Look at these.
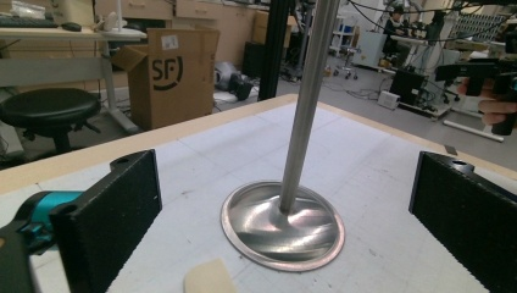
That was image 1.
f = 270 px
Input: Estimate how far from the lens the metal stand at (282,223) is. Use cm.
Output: 30.1 cm
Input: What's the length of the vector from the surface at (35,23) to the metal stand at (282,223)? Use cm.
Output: 154.7 cm
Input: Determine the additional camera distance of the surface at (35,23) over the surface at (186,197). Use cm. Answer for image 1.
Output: 88.6 cm
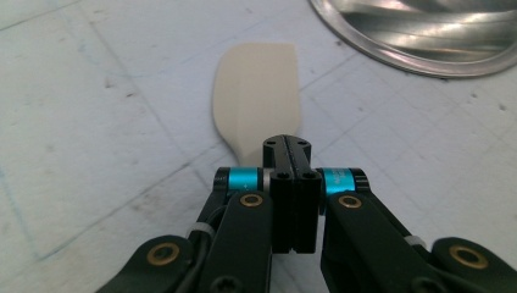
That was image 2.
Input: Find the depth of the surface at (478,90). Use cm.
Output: 13.8 cm
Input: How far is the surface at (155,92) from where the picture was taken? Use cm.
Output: 12.9 cm
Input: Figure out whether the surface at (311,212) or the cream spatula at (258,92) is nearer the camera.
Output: the surface at (311,212)
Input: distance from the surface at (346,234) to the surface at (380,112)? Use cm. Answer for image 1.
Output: 301.7 cm
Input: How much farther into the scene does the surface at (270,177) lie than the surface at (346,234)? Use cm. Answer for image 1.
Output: 8.3 cm
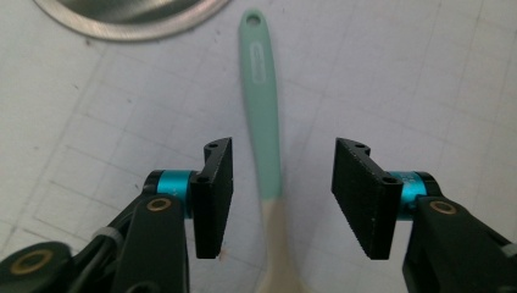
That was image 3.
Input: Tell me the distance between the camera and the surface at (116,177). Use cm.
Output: 13.9 cm
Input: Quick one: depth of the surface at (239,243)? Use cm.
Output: 13.4 cm
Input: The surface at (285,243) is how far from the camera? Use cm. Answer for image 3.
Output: 13.5 cm
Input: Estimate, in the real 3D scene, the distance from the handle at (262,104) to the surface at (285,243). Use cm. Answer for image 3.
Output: 7.4 cm
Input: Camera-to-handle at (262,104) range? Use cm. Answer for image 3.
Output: 14.4 cm
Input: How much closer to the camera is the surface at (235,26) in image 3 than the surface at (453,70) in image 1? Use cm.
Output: 23.5 cm
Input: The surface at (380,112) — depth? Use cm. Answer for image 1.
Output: 299.8 cm
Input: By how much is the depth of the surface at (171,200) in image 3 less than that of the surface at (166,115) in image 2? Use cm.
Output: 5.3 cm
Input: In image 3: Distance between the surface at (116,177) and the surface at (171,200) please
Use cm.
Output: 8.6 cm
